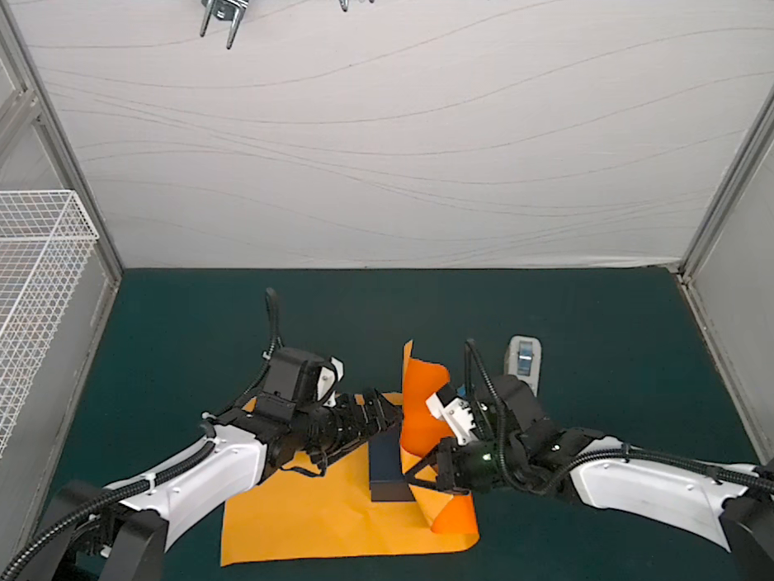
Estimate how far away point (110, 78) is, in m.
0.959
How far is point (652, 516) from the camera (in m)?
0.576
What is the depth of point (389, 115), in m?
1.007
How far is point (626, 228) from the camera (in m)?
1.211
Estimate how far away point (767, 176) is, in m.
1.052
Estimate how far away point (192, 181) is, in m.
1.094
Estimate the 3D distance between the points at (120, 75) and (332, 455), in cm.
68.4
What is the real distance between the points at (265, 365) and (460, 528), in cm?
35.7
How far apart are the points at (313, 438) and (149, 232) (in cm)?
66.3
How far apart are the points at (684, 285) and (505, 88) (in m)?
0.600
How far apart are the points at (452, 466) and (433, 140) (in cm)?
57.6
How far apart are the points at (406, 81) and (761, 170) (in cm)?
65.1
